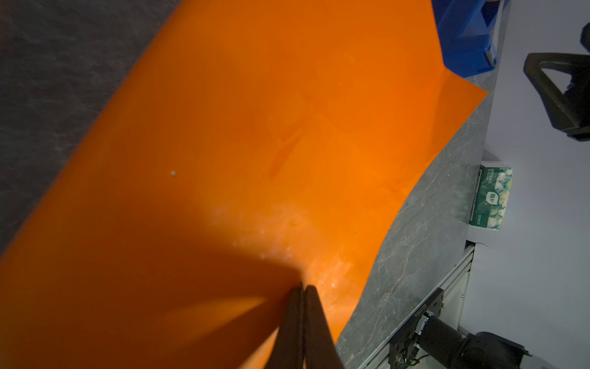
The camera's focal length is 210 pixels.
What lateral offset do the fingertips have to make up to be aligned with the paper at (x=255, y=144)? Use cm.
1.2cm left
